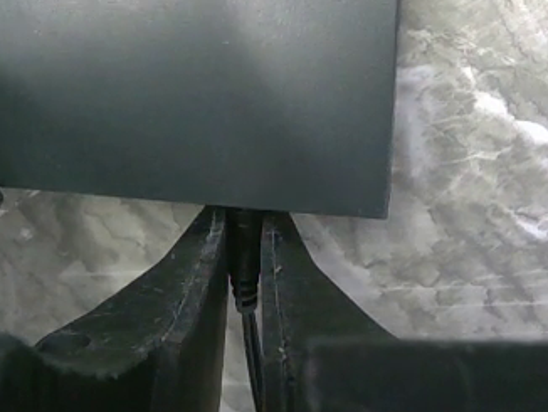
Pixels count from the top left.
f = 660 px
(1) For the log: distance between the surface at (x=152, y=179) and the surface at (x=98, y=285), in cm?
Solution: 5.0 centimeters
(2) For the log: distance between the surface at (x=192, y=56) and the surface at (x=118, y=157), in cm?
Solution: 2.5 centimeters
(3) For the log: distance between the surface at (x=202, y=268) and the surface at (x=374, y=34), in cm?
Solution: 4.9 centimeters
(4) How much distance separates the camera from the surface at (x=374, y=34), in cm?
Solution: 11.2 centimeters
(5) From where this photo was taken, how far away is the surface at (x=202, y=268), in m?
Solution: 0.104 meters
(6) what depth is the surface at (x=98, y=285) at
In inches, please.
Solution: 6.6 inches
